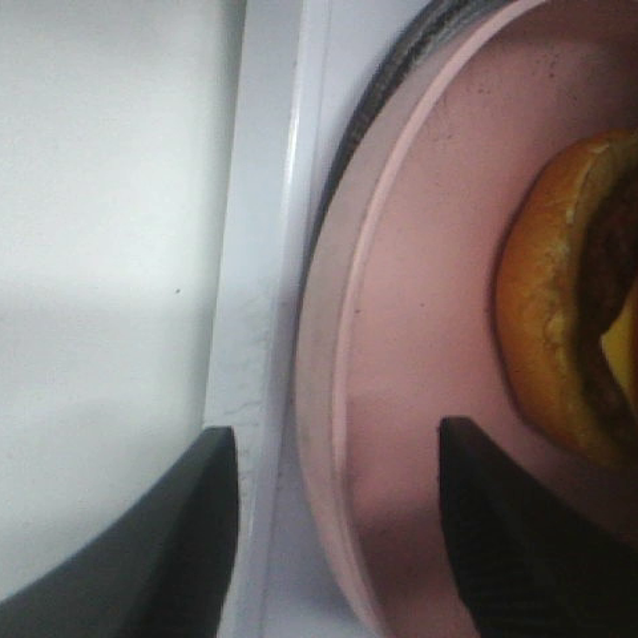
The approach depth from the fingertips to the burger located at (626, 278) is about 6 cm.
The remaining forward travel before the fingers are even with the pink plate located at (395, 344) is 6 cm.
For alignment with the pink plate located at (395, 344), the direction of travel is right.
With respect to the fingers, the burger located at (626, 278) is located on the right.
